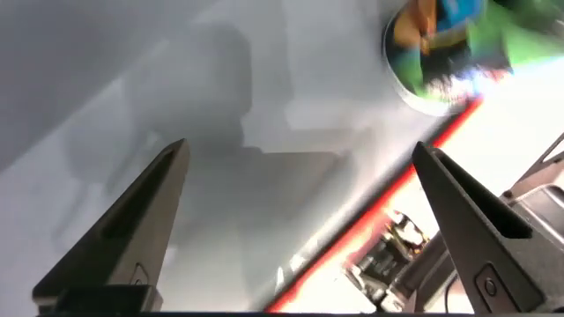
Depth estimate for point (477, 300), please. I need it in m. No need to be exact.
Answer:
0.09m
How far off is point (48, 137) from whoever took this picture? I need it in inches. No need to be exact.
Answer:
6in
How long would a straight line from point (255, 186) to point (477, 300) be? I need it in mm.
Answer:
105mm
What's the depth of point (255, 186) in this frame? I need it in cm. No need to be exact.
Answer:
16cm
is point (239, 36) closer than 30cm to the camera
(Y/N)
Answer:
Y
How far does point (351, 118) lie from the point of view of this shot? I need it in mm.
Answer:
163mm
